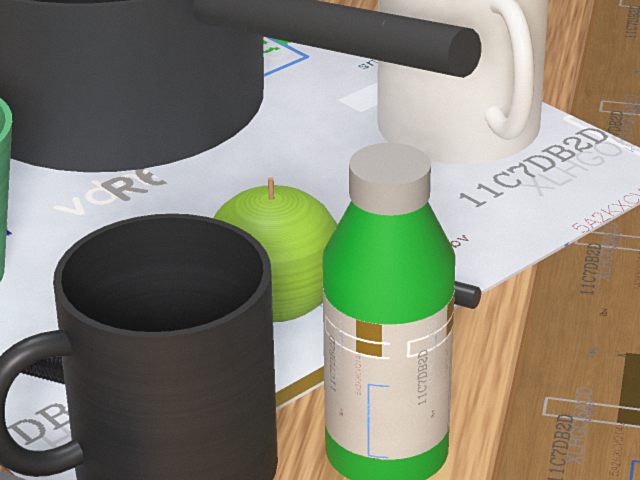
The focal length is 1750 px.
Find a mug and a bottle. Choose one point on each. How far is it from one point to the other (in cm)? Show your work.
Mug: at (477, 100), depth ≈ 87.9 cm
Bottle: at (388, 322), depth ≈ 65.0 cm
Offset across the image ≈ 11.4 cm
Depth offset = 87.9 − 65.0 = 22.9 cm
Distance = √(offset across the image² + depth offset²) = √(11.4² + 22.9²) = 25.6 cm
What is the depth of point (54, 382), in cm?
75.1
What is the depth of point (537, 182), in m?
0.88
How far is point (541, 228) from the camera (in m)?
0.85
